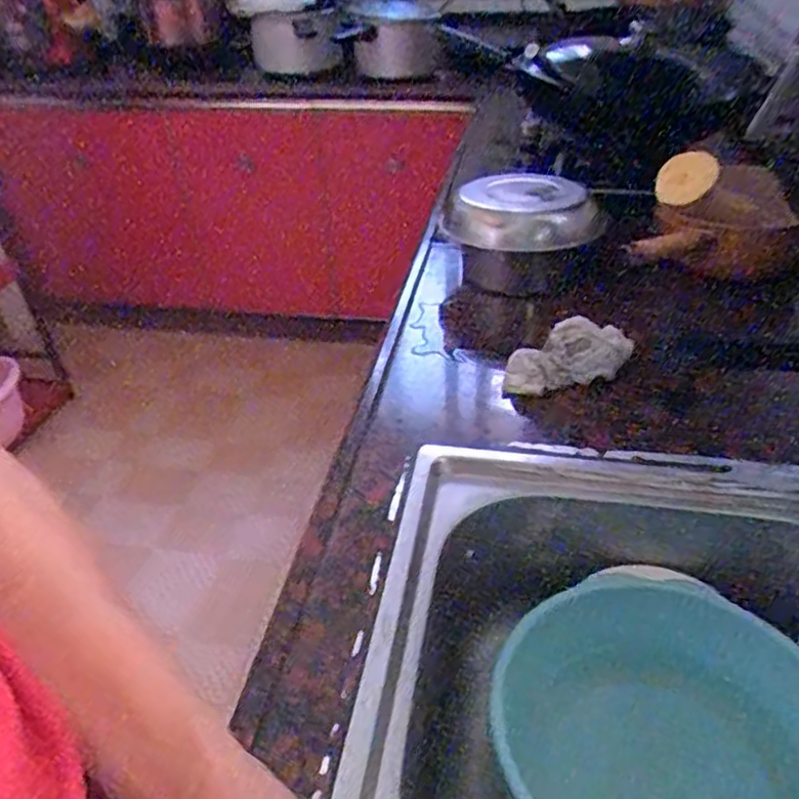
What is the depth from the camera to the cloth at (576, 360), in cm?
72.1
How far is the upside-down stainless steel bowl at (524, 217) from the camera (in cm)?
88.0
